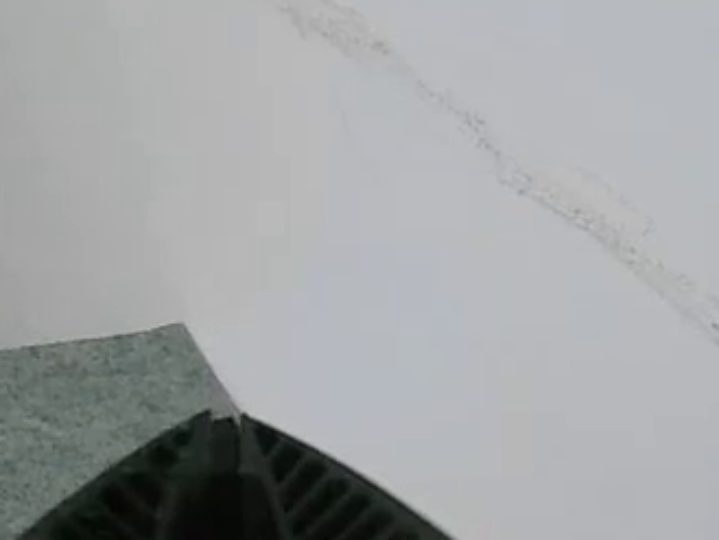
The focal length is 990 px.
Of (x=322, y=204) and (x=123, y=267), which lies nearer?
(x=322, y=204)

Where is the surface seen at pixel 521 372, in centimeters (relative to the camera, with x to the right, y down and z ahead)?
(5.9, 3.7, 36.4)

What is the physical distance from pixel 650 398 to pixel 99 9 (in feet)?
1.133

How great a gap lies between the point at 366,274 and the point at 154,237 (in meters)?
0.150

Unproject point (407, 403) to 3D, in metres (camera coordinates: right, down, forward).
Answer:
(0.020, 0.054, 0.405)

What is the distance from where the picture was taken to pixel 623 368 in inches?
13.19

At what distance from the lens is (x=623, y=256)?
1.082 ft

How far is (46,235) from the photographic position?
58.4 centimetres

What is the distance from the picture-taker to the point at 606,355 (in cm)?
33.9

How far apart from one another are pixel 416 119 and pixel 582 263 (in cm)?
8.7

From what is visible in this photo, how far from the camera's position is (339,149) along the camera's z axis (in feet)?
1.352

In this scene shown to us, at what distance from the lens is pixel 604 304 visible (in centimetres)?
33.7

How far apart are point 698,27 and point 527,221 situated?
85 millimetres

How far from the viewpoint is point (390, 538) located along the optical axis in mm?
107

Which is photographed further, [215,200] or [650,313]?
[215,200]

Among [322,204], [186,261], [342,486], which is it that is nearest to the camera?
[342,486]

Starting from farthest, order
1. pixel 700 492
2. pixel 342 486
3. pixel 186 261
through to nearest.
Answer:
1. pixel 186 261
2. pixel 700 492
3. pixel 342 486

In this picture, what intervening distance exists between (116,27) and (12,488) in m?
0.236

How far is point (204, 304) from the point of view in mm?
489

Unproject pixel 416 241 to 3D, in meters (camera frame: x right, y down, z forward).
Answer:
(0.022, -0.011, 0.390)

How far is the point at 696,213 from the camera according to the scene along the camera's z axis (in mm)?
311

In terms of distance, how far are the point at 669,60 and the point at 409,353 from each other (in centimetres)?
15.2

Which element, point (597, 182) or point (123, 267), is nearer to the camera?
point (597, 182)
